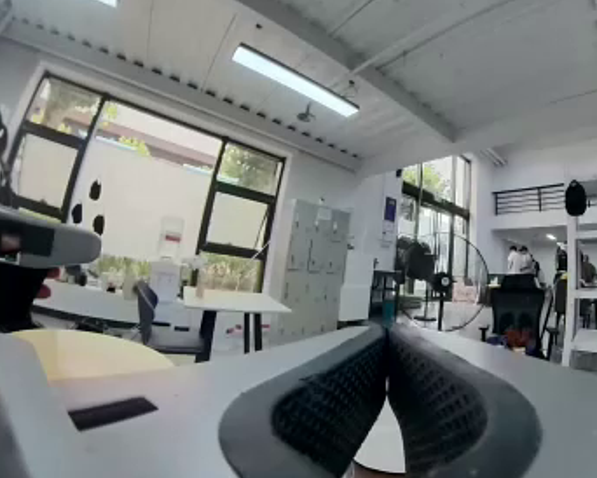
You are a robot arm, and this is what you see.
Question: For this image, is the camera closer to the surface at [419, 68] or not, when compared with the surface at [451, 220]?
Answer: yes

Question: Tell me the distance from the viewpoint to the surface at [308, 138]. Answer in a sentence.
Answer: The camera is separated from the surface at [308, 138] by 4.73 m.

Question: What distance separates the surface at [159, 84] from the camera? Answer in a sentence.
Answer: The surface at [159, 84] lies at roughly 3.55 m from the camera.

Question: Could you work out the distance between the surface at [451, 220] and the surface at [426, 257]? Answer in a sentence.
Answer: The estimated distance from the surface at [426, 257] to the surface at [451, 220] is 1.81 m.

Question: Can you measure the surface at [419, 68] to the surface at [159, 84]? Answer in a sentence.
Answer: Between the surface at [419, 68] and the surface at [159, 84], the distance is 3.66 m.

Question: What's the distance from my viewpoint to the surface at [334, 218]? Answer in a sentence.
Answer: The surface at [334, 218] is at a depth of 4.56 m.

